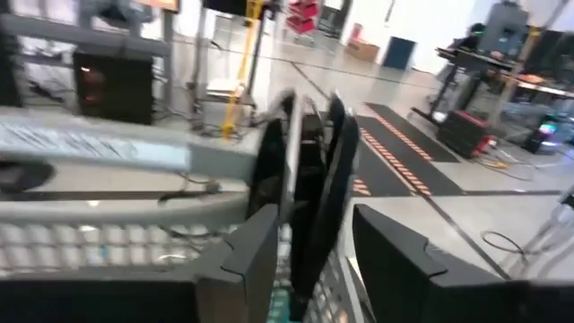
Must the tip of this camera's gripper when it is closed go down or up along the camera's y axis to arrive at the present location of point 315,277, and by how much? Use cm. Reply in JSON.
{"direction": "down", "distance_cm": 4.9}

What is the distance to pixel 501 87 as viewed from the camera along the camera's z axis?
132.77 inches

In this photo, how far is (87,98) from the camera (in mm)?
1852

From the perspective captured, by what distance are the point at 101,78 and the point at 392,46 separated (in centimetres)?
515.0

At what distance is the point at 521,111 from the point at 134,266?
4616 mm

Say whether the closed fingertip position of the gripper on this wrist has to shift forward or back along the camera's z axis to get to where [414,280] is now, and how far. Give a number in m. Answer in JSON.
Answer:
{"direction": "back", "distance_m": 0.045}

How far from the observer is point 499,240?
1979mm

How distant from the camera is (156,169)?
0.468 ft

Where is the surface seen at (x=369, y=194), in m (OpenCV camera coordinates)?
(0.589, 0.228, 2.106)

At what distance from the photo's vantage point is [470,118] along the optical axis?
306.4cm

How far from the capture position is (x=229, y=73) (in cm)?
319.9

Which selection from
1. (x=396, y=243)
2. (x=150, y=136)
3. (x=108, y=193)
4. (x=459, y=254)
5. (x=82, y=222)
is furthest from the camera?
(x=459, y=254)

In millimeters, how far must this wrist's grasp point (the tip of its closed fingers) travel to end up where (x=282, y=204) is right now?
46

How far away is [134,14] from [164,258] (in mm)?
2431

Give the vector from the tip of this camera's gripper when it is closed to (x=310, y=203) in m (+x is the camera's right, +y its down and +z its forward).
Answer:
(0.002, 0.004, 0.055)

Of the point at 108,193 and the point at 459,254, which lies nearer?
the point at 108,193

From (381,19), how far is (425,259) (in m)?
6.394

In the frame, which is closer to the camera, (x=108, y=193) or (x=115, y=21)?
(x=108, y=193)

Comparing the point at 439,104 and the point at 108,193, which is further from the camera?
the point at 439,104

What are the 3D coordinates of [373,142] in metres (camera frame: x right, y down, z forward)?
(0.847, -0.206, 2.901)

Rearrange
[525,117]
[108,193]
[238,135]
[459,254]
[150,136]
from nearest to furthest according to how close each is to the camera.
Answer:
1. [150,136]
2. [108,193]
3. [459,254]
4. [238,135]
5. [525,117]

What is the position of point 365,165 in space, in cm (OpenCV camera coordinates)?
(65.1, 2.3, 246.4)

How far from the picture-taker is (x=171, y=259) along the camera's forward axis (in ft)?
0.600

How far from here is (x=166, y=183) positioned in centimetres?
165.2

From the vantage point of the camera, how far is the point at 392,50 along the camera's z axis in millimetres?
5520

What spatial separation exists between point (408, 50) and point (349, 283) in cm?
599.4

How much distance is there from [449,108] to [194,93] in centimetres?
317.0
